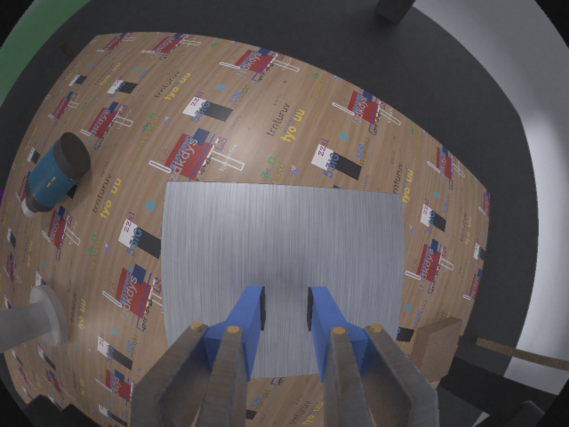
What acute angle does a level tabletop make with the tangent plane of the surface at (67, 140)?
90 degrees.

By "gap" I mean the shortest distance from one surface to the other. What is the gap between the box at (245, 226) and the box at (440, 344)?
78 mm.

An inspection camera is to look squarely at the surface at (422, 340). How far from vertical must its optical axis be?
90 degrees.

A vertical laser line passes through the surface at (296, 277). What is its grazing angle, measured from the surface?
90 degrees.

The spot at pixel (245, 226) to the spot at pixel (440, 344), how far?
288 mm.

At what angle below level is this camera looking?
79 degrees.

